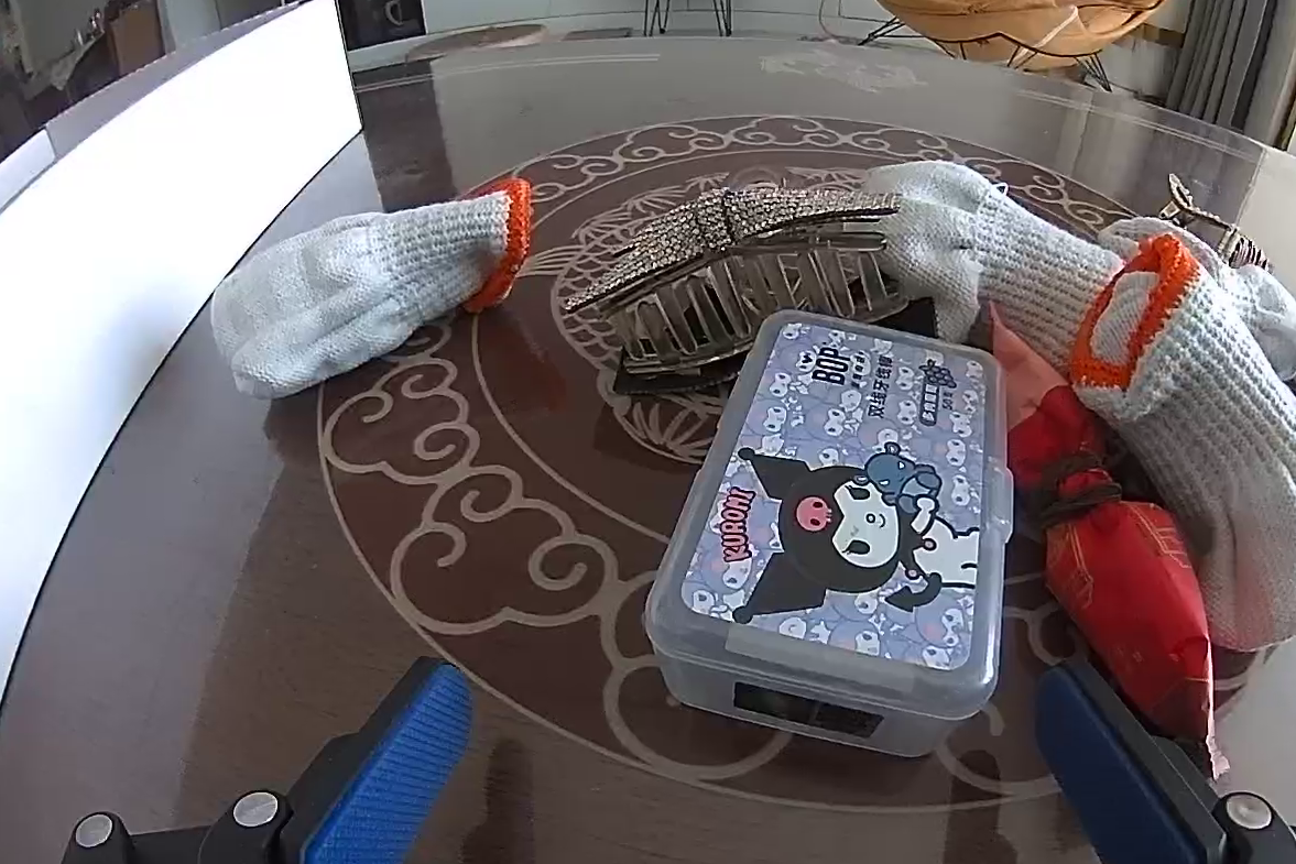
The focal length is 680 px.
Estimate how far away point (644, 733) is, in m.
0.127
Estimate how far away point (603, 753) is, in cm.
12.4
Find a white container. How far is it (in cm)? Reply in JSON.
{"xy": [828, 583], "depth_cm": 11.2}
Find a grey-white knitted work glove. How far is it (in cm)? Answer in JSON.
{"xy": [326, 301], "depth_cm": 16.7}
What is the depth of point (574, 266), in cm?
23.3
